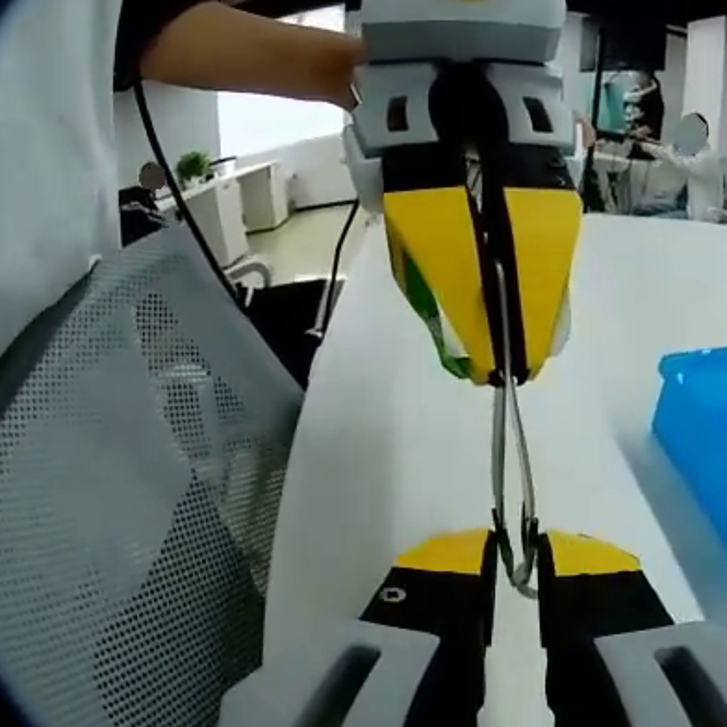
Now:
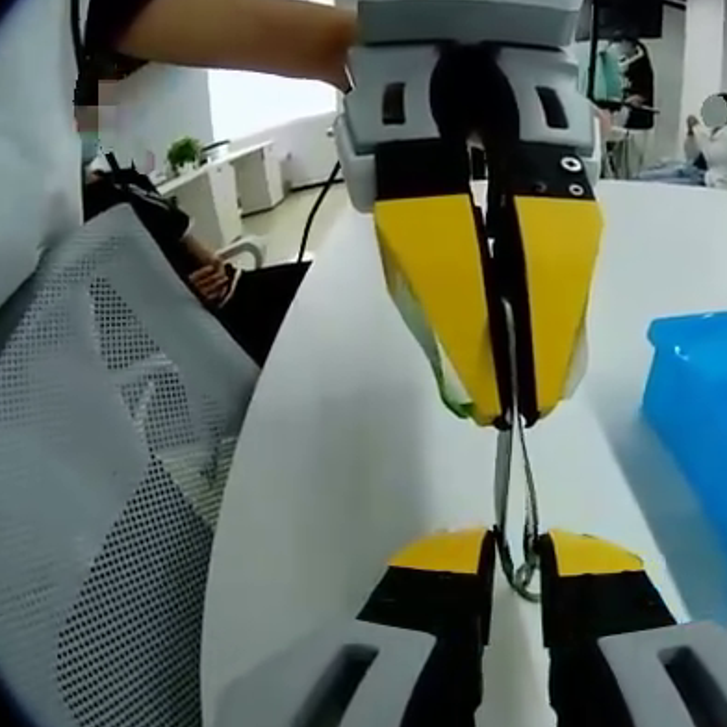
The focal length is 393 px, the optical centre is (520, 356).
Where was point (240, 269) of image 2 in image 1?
[251, 288]
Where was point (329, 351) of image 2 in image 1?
[368, 377]
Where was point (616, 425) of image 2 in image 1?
[630, 446]
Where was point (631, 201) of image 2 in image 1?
[635, 236]
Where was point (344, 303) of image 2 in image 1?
[376, 332]
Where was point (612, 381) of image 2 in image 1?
[625, 408]
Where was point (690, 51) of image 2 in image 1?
[691, 79]
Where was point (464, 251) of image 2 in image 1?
moved
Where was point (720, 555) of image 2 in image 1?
[720, 552]
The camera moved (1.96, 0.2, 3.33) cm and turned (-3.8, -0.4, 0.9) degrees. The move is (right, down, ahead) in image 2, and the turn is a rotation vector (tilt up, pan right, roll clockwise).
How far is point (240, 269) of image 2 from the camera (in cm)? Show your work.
In image 1: (251, 288)
Lens distortion: too large to triangulate
Depth by eye ≈ 78.3 cm
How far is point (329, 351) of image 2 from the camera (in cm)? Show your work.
In image 1: (368, 377)
Lens distortion: too large to triangulate
Depth by eye ≈ 25.1 cm
